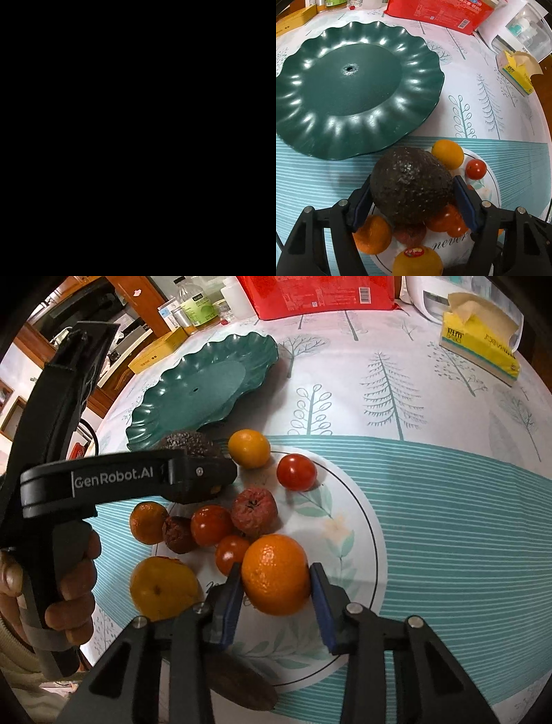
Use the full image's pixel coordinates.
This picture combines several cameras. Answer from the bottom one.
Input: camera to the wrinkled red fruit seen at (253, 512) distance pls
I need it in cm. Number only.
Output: 13.2
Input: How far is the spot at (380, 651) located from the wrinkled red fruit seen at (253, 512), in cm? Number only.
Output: 10.4
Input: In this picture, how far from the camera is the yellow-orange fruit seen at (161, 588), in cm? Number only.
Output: 11.8
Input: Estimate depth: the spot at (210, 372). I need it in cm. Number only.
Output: 24.8
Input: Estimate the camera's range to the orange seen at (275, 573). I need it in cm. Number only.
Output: 10.0
